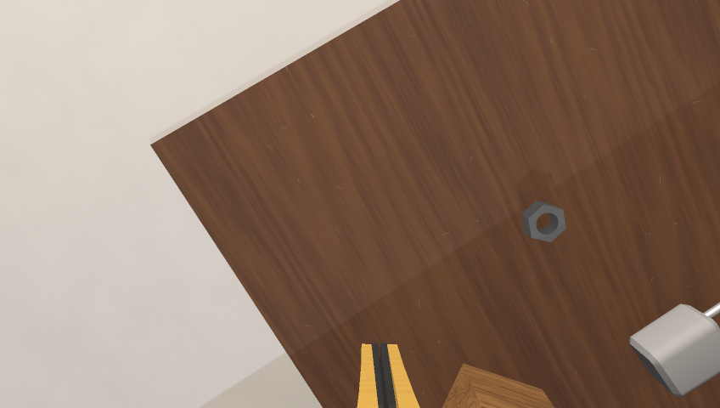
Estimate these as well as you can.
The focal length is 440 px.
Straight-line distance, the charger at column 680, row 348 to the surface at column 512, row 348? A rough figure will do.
roughly 87mm

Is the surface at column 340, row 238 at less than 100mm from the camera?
nope

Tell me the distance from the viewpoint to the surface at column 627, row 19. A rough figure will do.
Approximately 227mm.

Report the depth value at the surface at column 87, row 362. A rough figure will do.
Somewhere near 264mm.

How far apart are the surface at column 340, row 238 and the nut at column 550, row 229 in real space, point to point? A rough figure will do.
Somewhere around 117mm.

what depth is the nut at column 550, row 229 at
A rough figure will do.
About 245mm.

